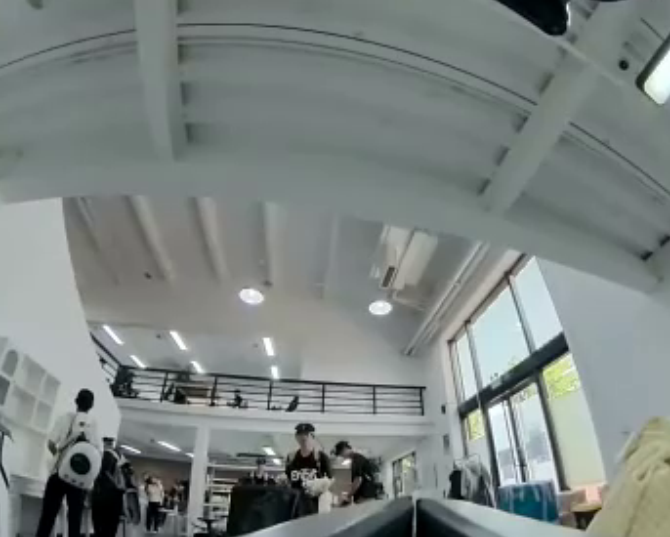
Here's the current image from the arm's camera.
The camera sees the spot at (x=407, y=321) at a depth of 795 centimeters.
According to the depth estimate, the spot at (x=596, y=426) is 207 centimeters from the camera.
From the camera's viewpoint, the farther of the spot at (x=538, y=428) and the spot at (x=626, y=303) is the spot at (x=538, y=428).
